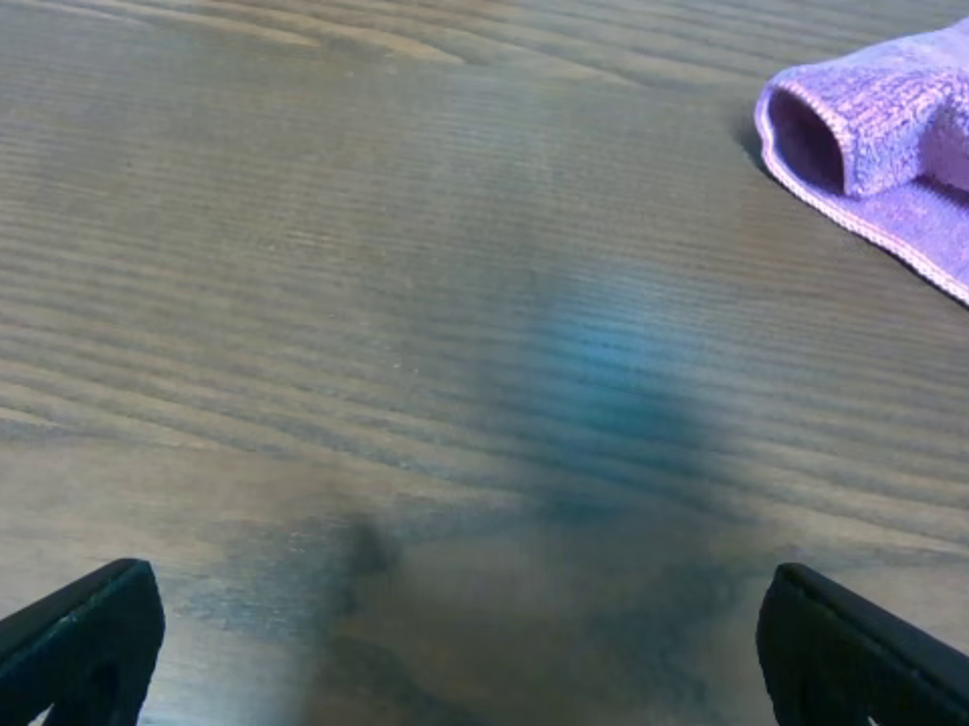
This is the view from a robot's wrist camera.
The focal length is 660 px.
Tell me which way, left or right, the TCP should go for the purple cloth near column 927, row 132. Right.
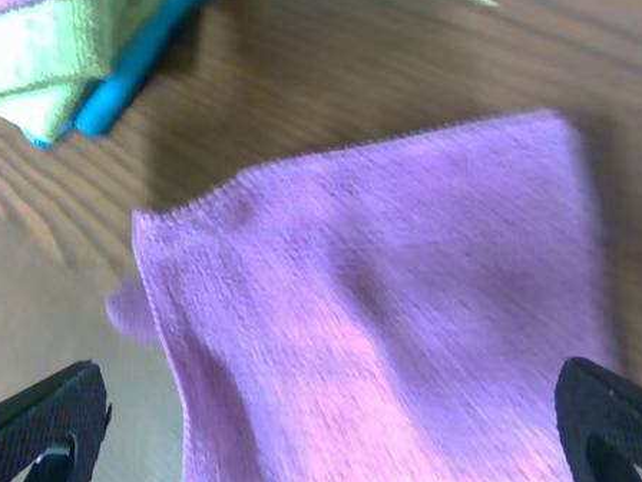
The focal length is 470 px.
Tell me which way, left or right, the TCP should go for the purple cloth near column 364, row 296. Right.
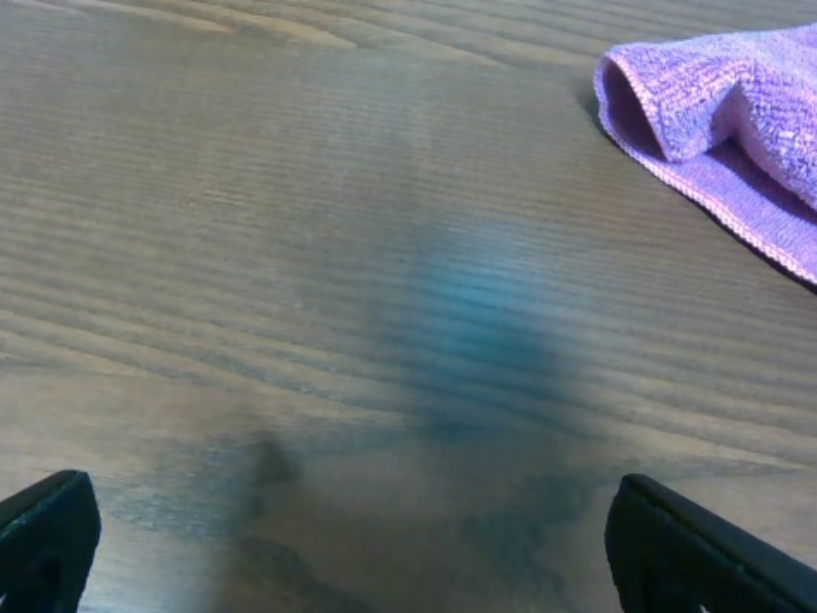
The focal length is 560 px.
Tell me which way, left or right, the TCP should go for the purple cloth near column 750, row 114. Right.
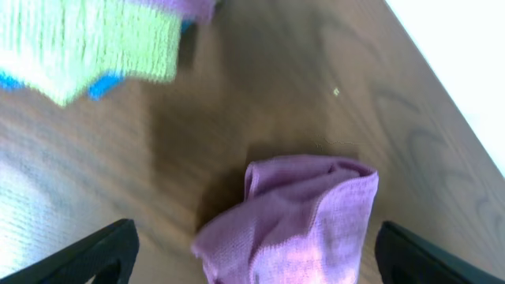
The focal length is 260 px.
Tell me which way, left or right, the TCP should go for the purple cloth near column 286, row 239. Right.
